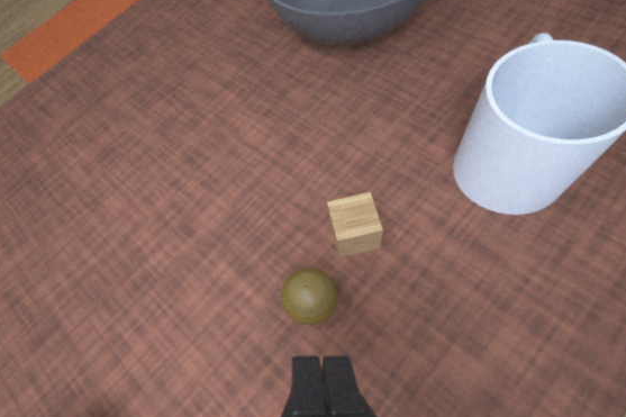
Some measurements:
Up or down in the image to point at the cube at (x=355, y=224)?
=> up
If the hand keeps moving straight where it points, how far until the fingertips are level with the cube at (x=355, y=224) in mm? Number only.
=> 136
Is the gap between the fingertips and the mug at (x=547, y=107) smaller than 430 mm?
=> Yes
In this image, is the ball at (x=309, y=296) less than 240 mm from the tips of the fingers?
=> Yes
Can you confirm the jaws are lined up with the surface at (x=361, y=362) to within 30 mm?
=> No
need to line up on the surface at (x=534, y=92), how much each way
Use mm.
=> 168 to the right, 117 up
Operator check: the cube at (x=355, y=224) left or right of TCP?
=> right
Within 44 mm, is the end effector aimed at the surface at (x=323, y=301)?
=> Yes
